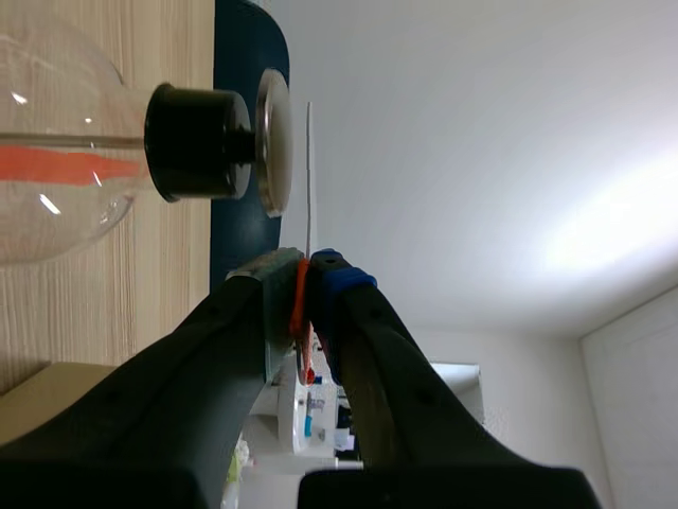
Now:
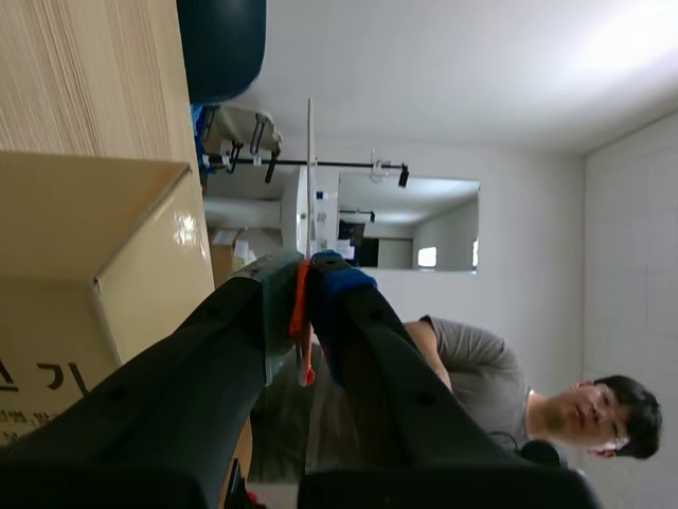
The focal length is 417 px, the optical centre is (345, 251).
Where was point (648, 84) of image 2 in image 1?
[620, 275]
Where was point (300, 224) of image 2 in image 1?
[298, 410]
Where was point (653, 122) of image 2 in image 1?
[635, 307]
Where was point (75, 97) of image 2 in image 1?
[125, 313]
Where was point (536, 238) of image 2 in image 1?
[546, 425]
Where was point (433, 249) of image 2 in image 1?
hidden
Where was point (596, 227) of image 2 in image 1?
[608, 413]
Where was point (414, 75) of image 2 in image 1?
[408, 269]
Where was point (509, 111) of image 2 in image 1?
[498, 299]
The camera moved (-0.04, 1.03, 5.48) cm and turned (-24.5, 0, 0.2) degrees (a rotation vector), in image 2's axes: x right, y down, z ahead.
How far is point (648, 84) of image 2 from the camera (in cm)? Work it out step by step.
Same point in image 1: (620, 275)
Lens distortion: small
Corrected for the turn = (620, 275) rotated by (24.5, 0, -0.2) degrees = (639, 88)
Shift in x = 639 − 648 = -9 px, too small to triangulate
Estimated depth ≈ 166.5 cm
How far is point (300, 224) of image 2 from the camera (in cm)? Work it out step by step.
Same point in image 1: (298, 410)
Lens distortion: small
Corrected for the turn = (298, 410) rotated by (24.5, 0, -0.2) degrees = (301, 225)
Shift in x = 301 − 300 = 1 px, too small to triangulate
Estimated depth ≈ 223.6 cm
